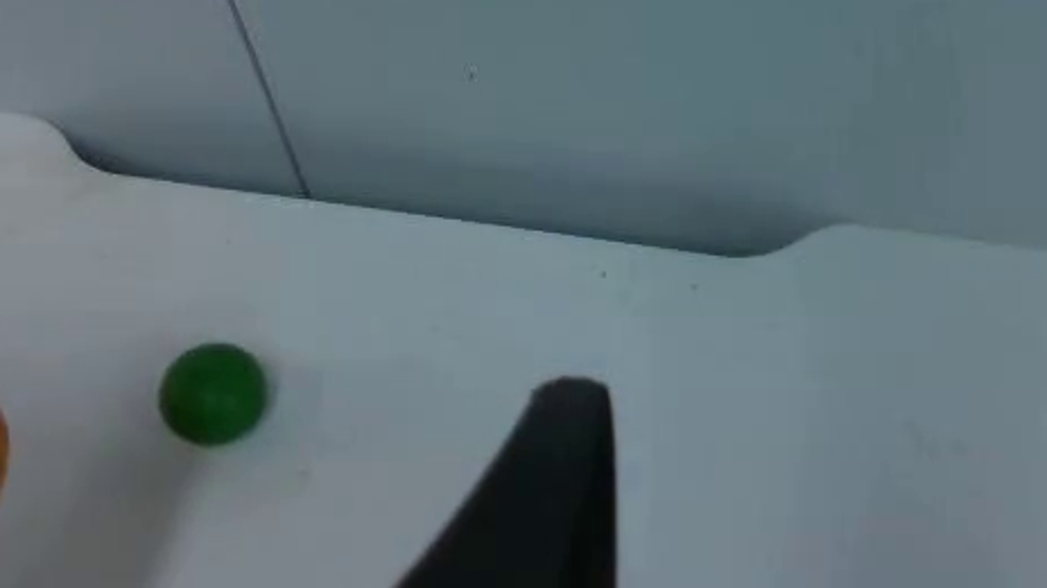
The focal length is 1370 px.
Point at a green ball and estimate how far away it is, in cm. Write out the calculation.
Position in the image: (213, 385)
Edges: (212, 344), (212, 444)
Apparent size = 444 - 344 = 100 px
True size ≈ 4.2 cm
Depth = focal length × true size / apparent size = 1370 × 4.2 / 100 = 57.5 cm
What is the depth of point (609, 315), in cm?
66.1
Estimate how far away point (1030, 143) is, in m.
0.619
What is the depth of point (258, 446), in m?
0.622
